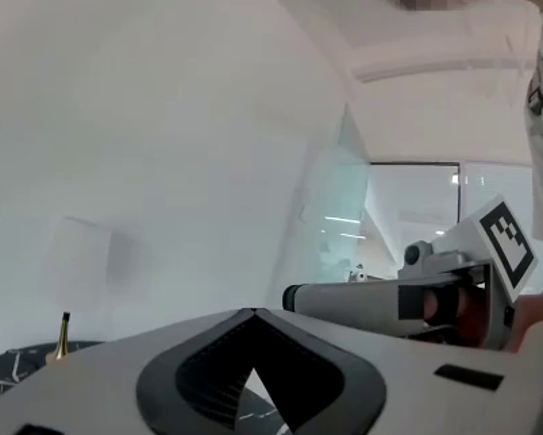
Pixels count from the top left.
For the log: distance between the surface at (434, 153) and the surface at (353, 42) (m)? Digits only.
1.402
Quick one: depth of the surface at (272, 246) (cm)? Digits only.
102.3
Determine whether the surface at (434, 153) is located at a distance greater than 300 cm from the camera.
no
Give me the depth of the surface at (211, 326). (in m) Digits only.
0.090
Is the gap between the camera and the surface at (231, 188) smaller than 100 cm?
yes
